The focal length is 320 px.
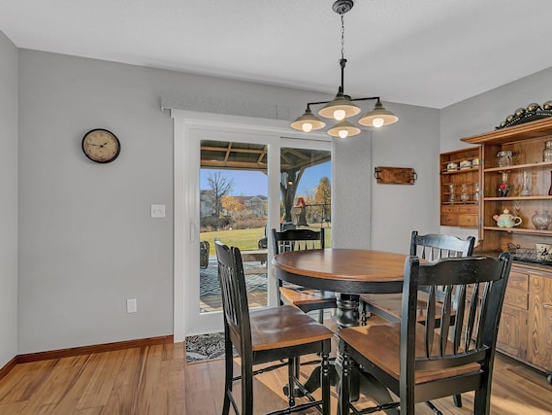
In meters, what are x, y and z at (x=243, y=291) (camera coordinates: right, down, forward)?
(-0.15, 0.37, 1.41)

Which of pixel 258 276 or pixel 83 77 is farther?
pixel 258 276

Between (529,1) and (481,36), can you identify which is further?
(481,36)

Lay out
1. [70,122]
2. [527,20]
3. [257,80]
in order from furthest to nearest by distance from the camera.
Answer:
[257,80] → [70,122] → [527,20]

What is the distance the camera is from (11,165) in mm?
2389

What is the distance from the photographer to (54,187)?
2.55 meters

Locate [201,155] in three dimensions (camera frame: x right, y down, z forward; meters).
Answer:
(-0.71, -0.50, 3.04)

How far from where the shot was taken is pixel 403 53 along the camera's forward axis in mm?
2584

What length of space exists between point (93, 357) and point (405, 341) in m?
2.51

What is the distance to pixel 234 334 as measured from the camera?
1.63 metres

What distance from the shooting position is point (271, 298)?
3350 mm

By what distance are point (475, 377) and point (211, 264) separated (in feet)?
7.66

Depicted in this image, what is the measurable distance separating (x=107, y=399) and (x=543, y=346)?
9.77ft

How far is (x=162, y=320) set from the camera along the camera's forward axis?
2832 mm

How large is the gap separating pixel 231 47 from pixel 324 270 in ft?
6.20

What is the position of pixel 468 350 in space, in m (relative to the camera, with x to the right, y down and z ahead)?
(0.77, 0.57, 1.27)

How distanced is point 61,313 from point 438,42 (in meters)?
3.62

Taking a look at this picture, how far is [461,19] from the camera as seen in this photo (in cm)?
212

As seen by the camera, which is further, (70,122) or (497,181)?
(497,181)

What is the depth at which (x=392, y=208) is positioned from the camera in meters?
3.73

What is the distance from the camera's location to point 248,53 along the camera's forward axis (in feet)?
8.49

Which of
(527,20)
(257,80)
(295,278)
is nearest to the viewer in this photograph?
(295,278)

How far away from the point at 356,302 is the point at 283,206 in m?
1.54
